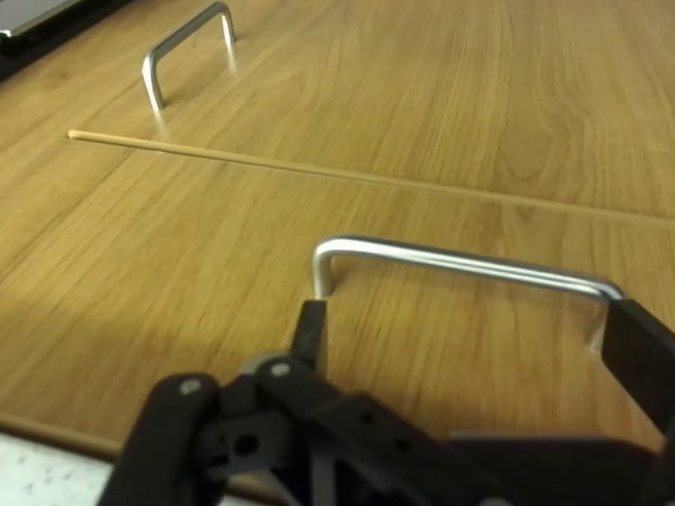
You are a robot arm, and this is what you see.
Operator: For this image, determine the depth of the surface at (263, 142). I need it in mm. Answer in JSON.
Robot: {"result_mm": 288}
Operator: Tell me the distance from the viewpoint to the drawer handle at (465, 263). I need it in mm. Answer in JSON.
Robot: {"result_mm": 169}
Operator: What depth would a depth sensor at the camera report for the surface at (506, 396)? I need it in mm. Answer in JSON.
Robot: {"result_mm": 167}
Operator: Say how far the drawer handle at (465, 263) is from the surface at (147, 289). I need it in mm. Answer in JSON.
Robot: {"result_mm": 124}
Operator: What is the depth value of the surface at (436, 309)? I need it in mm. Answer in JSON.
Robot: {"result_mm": 195}
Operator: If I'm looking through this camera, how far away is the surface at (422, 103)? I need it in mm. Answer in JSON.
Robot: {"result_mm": 317}
